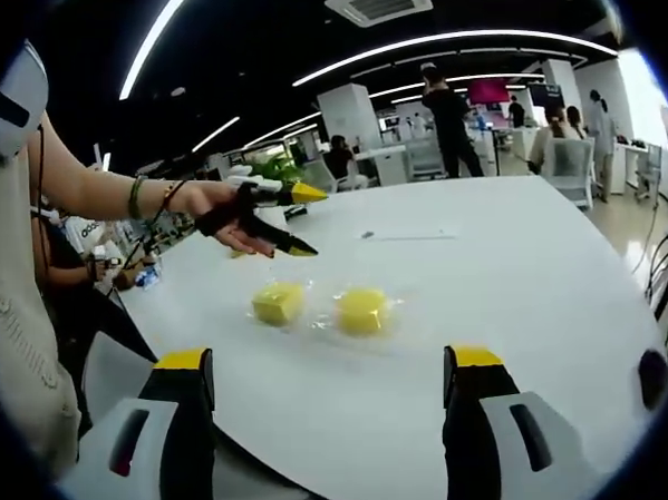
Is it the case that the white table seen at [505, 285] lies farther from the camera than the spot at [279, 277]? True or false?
False.

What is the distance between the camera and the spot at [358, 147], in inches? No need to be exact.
200 in.

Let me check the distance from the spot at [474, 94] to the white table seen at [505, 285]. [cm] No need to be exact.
322 cm.

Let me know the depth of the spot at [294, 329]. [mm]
407 mm.

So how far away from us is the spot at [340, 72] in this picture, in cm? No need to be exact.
428 cm.

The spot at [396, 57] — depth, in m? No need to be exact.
3.72 m.

